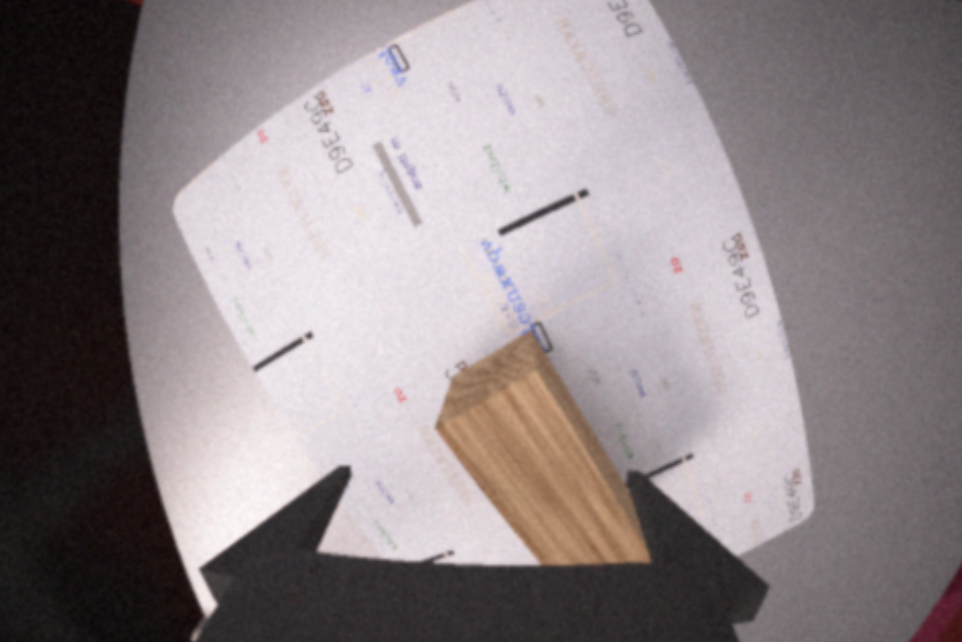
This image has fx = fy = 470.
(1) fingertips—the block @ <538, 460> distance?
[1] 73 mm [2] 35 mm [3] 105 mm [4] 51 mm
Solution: [2]
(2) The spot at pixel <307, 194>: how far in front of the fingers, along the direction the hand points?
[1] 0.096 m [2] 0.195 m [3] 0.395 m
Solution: [1]
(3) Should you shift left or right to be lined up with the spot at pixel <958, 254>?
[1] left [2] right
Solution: [2]
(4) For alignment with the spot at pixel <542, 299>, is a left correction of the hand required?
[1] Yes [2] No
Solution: [2]
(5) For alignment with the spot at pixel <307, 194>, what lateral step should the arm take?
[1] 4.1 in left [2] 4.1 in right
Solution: [1]
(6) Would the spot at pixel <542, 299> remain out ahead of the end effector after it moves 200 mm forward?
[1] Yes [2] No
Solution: [2]
